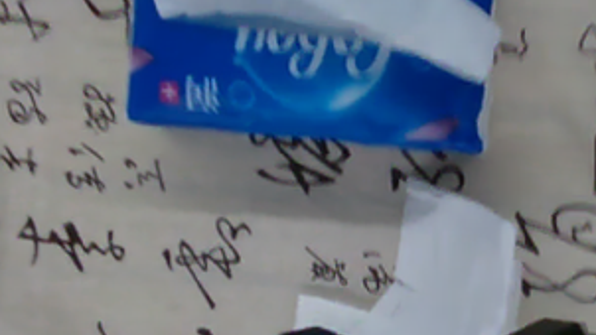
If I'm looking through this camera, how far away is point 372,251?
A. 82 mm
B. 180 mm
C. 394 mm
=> C.
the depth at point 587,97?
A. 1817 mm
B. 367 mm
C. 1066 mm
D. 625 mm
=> B.
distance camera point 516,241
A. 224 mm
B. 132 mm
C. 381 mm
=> C.
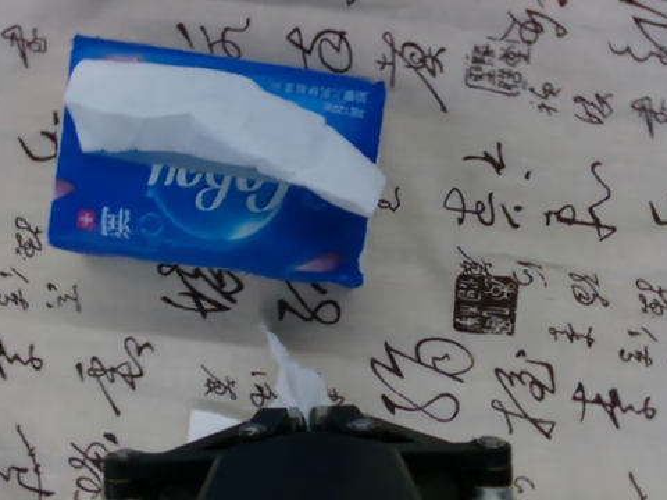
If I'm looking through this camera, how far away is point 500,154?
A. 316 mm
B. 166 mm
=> A.
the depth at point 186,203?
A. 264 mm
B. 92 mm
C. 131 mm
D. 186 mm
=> A.
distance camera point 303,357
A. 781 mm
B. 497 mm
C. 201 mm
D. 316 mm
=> D.
